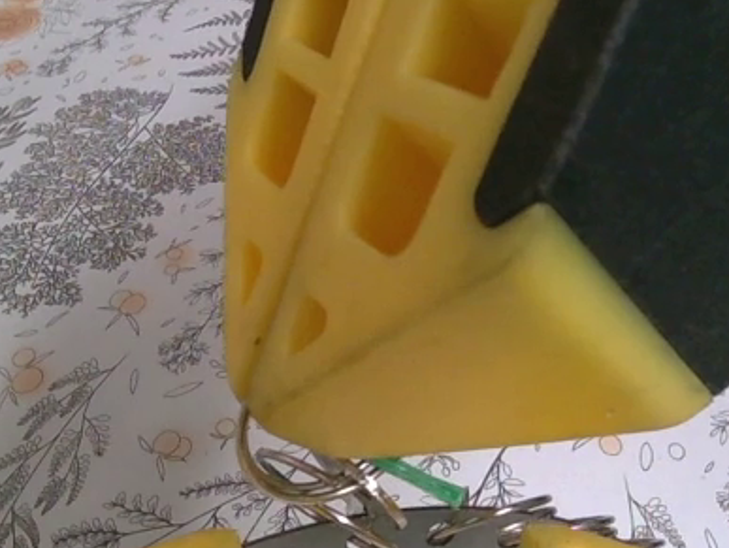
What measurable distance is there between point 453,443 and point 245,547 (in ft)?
0.569

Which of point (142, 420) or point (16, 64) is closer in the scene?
point (142, 420)

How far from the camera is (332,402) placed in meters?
0.065

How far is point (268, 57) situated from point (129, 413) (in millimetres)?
207

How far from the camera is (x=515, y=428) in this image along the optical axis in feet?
0.216

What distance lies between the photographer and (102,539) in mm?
225

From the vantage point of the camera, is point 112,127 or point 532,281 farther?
point 112,127

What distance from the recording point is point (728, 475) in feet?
0.800

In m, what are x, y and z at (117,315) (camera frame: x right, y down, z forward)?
(-0.096, 0.016, 0.286)

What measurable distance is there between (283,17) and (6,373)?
23.6 centimetres

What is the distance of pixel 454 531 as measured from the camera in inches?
8.69

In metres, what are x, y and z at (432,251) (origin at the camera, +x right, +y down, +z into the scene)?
(0.005, -0.002, 0.052)

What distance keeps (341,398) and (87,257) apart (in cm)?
27.0

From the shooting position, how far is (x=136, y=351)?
275 millimetres

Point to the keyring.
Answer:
(294, 490)

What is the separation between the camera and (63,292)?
0.965 ft

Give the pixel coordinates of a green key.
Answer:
[422, 484]

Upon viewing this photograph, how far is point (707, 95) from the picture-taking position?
47mm

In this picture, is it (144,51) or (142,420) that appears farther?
(144,51)
